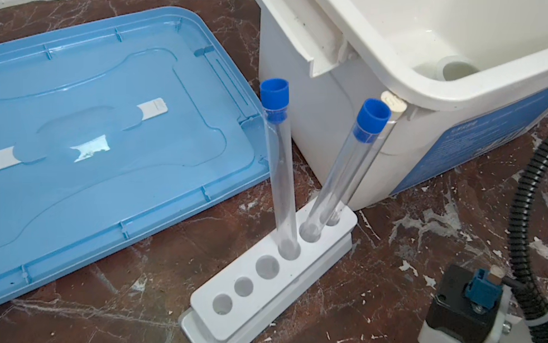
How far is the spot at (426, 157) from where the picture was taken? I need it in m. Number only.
0.307
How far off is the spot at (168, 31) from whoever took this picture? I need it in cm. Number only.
45.1
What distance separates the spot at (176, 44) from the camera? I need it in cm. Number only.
44.0
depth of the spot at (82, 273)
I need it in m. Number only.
0.293
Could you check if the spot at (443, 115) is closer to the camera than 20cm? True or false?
false
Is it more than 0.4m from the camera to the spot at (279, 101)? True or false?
false
